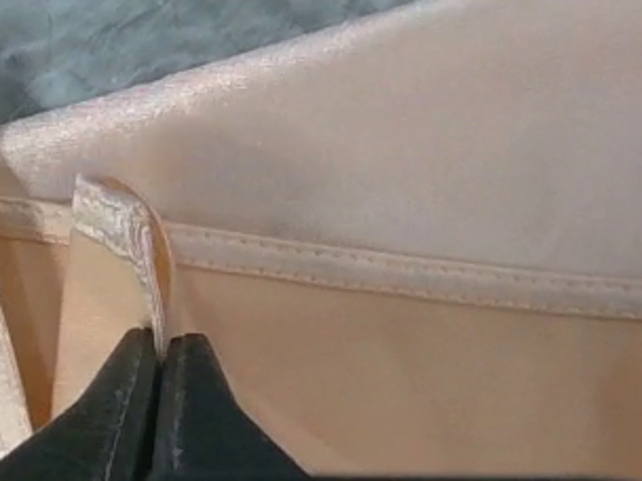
Determine whether the crumpled peach-orange shiny cloth napkin at (602, 220) is located at a distance greater than 100 millimetres from the camera. Yes or no?
yes
Determine whether pixel (186, 70) is located at a distance greater than 100 millimetres from the camera. Yes or no?
yes
Determine whether pixel (22, 222) is located at a distance greater than 300 millimetres from the camera. Yes or no?
no
Determine whether pixel (444, 268) is located at a distance greater than 400 millimetres from the camera. Yes or no?
no
Determine whether pixel (13, 374) is located at a distance greater than 71 millimetres from the camera. Yes or no?
yes
